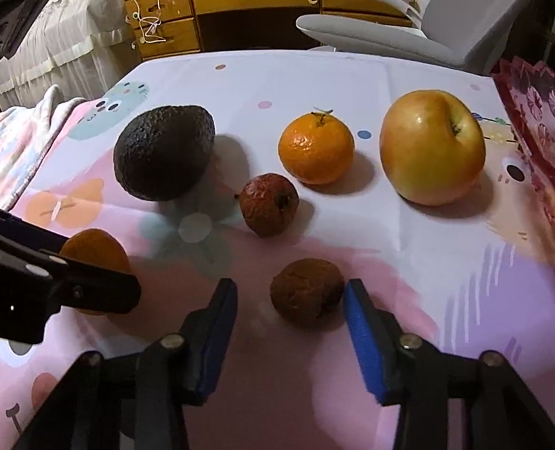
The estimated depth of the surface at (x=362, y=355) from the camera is 9 centimeters.
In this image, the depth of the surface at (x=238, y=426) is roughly 11 centimeters.
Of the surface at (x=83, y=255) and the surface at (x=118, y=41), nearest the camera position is the surface at (x=83, y=255).
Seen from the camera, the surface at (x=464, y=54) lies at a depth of 34 centimeters.
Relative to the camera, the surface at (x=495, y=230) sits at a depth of 15 centimeters.
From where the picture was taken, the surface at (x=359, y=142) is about 20 centimeters away.
